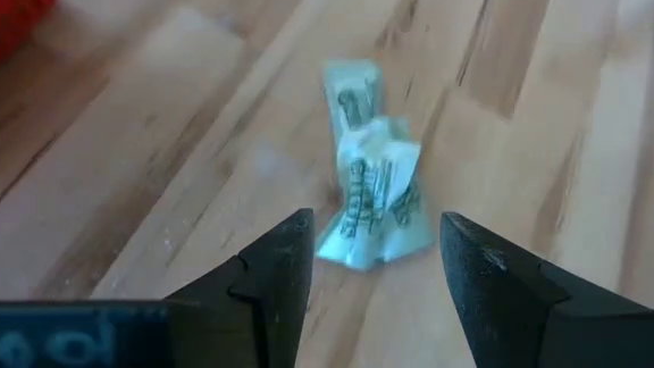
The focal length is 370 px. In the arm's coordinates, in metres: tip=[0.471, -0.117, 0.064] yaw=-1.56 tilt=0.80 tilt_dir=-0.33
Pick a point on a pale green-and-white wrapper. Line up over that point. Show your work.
Pale green-and-white wrapper: at (377, 230)
Going straight down, the gripper lands at: (333, 257)
Offset right in the picture ≈ 0.018 m
Offset up in the picture ≈ 0.013 m
Picture right, in the arm's axes = (cos(yaw), sin(yaw)) = (cos(-1.56), sin(-1.56)) = (0.011, -1.000)
Picture up, in the arm's axes = (-sin(yaw), cos(yaw)) = (1.000, 0.011)
Move = offset right * picture right + offset up * picture up = 0.018 * (0.011, -1.000) + 0.013 * (1.000, 0.011) = (0.013, -0.018) m
Goal = tip + move = (0.471, -0.117) + (0.013, -0.018) = (0.484, -0.135) m
Distance to move = sqrt(0.013^2 + (-0.018)^2) = 0.022 m
Lined up before moving (within 0.02 m)? 0.022 >= 0.02, so no
